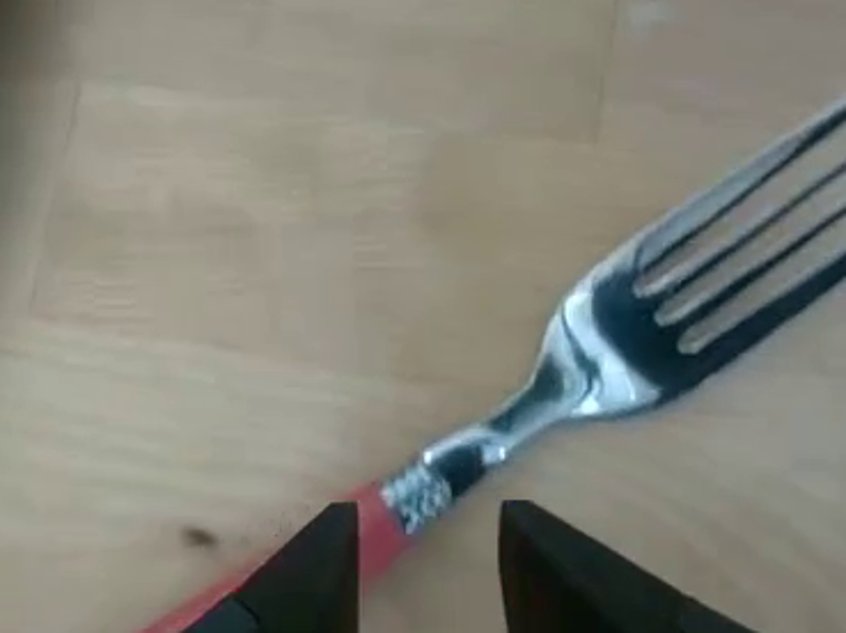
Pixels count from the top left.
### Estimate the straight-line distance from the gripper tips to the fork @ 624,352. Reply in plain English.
Estimated at 4.8 centimeters.

